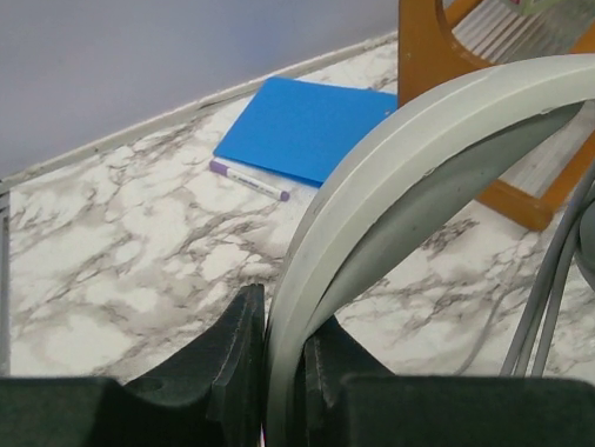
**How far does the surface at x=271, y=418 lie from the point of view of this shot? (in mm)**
About 105 mm

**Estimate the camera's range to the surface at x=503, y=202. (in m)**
About 0.495 m

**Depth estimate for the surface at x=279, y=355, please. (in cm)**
About 10.2 cm

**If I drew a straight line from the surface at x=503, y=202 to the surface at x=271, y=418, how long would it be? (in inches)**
About 18.0 in

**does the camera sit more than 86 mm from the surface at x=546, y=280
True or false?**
True

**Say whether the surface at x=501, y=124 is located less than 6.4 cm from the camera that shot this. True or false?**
False

